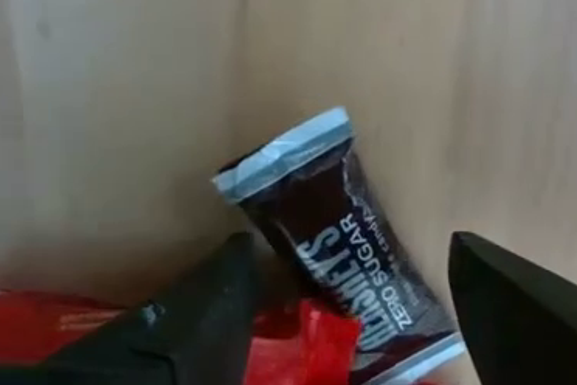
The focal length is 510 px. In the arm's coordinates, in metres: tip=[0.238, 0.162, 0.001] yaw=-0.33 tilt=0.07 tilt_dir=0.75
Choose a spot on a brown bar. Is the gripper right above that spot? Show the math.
Brown bar: pixel (324, 215)
Spot straight below the gripper: (367, 259)
Offset right in the picture ~ -0.010 m
Offset up in the picture ~ 0.010 m
Picture right, in the arm's axes = (cos(yaw), sin(yaw)) = (cos(-0.33), sin(-0.33)) = (0.946, -0.324)
Picture up, in the arm's axes = (-sin(yaw), cos(yaw)) = (0.324, 0.946)
Move = offset right * picture right + offset up * picture up = -0.010 * (0.946, -0.324) + 0.010 * (0.324, 0.946) = (-0.006, 0.013) m
Goal = tip + move = (0.238, 0.162) + (-0.006, 0.013) = (0.232, 0.175) m
Length of the move = sqrt((-0.006)**2 + 0.013**2) = 0.014 m
Lined up (within 0.02 m)? 0.014 < 0.02, so yes
